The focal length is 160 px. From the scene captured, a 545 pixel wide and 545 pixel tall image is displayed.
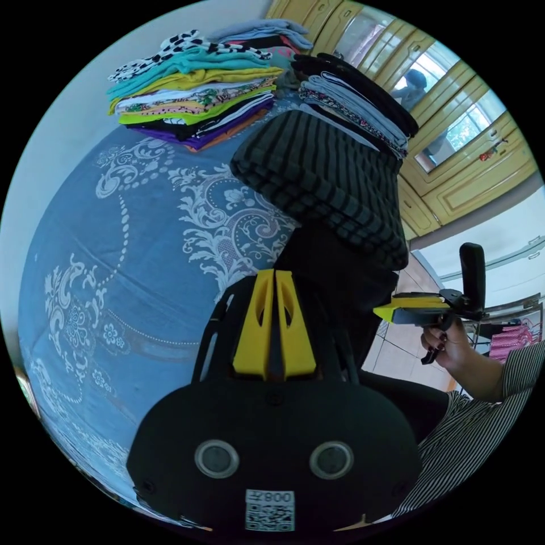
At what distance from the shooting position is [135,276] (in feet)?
0.789

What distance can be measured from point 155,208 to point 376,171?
588mm

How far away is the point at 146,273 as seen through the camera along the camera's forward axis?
24.7 cm

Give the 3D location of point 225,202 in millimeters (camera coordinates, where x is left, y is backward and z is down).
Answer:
(103, -309, -160)

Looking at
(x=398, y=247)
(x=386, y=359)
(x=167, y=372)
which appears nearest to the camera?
(x=167, y=372)

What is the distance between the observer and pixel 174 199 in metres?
0.287

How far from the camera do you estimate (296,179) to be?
0.233 meters

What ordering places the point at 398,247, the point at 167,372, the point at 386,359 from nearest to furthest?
the point at 167,372, the point at 398,247, the point at 386,359

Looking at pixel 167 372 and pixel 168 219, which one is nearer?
pixel 167 372

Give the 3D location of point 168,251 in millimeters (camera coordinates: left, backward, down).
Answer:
(203, -265, -52)

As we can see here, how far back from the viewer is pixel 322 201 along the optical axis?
25.7cm

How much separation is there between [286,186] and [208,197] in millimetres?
176

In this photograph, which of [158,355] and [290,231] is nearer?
[158,355]

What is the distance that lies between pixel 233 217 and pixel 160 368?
0.327m

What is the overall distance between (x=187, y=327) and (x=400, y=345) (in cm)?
170.9

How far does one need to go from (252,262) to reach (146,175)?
14.91 inches

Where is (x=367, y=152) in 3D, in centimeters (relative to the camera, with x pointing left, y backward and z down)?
(-29.2, -35.5, -39.4)

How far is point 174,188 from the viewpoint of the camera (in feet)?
0.954

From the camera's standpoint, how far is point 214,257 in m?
0.283

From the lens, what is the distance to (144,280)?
9.60 inches

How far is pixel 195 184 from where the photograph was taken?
0.994ft

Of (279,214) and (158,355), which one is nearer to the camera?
(158,355)

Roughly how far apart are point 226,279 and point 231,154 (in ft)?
1.114
